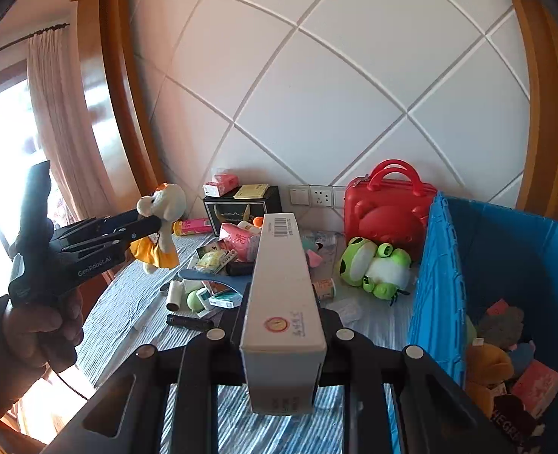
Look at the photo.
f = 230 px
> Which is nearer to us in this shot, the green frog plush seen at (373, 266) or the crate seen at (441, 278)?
the crate
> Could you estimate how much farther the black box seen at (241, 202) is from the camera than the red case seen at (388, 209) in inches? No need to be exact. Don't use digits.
nine inches
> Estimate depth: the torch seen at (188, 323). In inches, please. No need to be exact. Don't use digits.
twenty-three inches
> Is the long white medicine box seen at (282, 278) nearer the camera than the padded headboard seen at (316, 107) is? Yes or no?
yes
